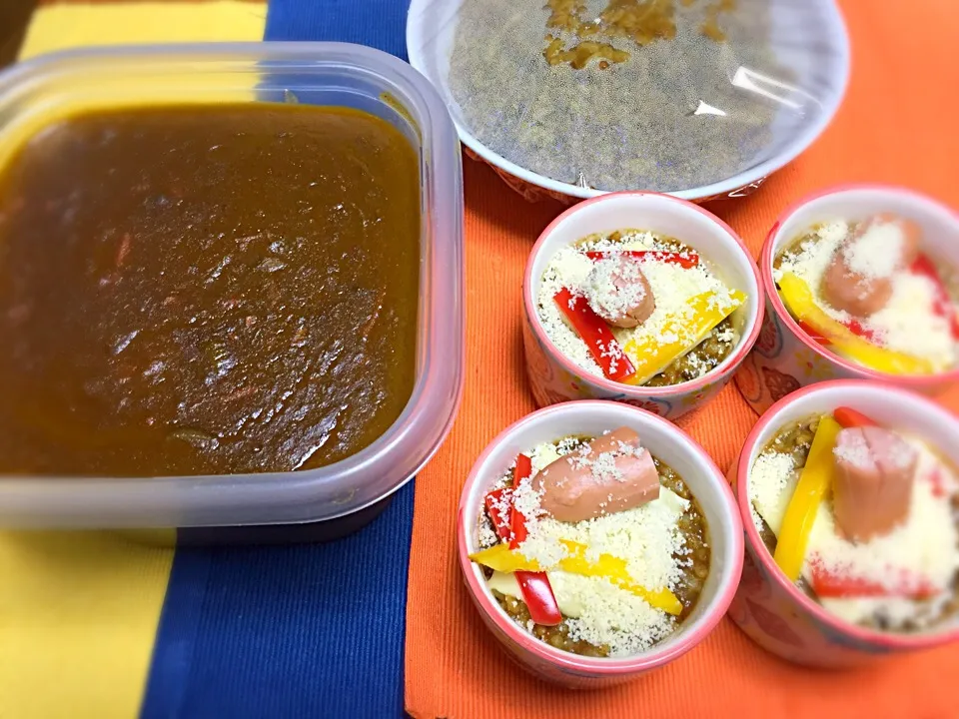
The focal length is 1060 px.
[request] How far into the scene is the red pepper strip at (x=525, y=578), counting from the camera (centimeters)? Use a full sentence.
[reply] Looking through the camera, the red pepper strip at (x=525, y=578) is about 32.6 centimeters away.
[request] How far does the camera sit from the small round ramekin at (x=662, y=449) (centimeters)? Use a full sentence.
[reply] The picture puts the small round ramekin at (x=662, y=449) at a depth of 34.5 centimeters.
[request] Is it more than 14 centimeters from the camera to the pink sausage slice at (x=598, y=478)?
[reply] yes
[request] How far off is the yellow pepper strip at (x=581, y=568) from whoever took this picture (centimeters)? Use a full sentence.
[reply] The camera's distance to the yellow pepper strip at (x=581, y=568) comes out to 32.5 centimeters.
